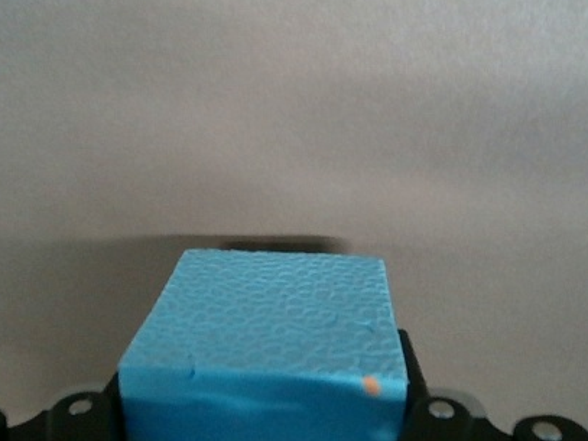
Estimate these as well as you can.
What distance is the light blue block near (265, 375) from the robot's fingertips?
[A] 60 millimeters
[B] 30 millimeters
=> [A]
